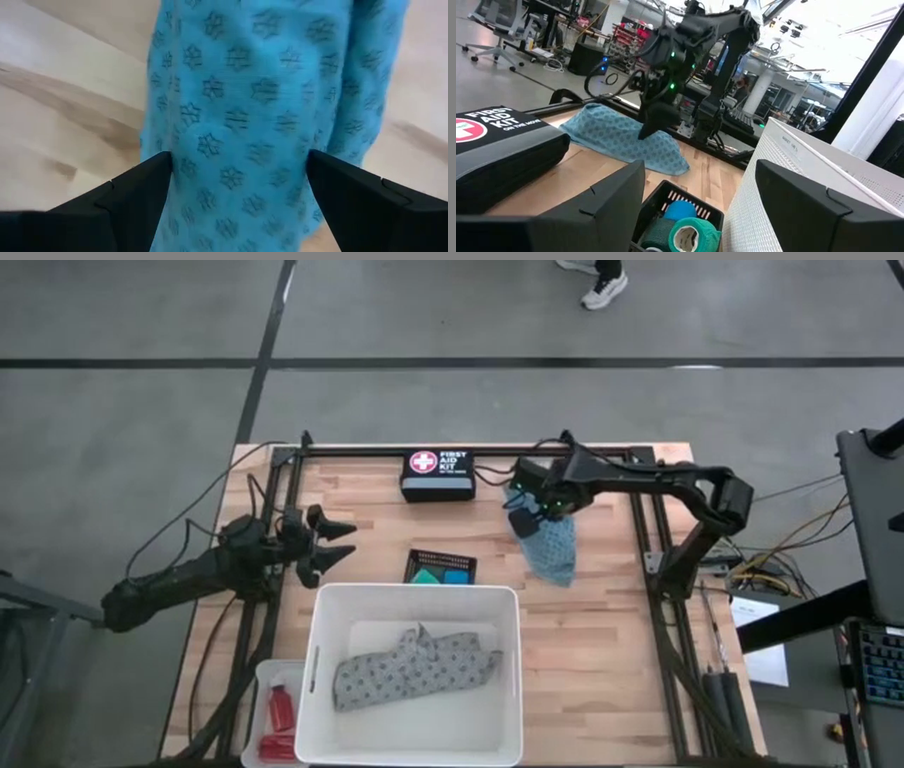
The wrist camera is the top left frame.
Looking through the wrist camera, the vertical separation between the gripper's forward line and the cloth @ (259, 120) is 3 centimeters up.
